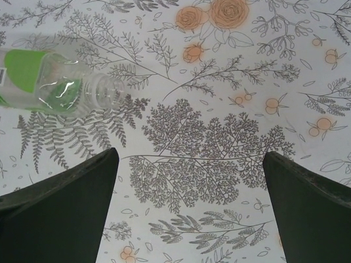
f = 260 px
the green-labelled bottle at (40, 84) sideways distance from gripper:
13.1 cm left
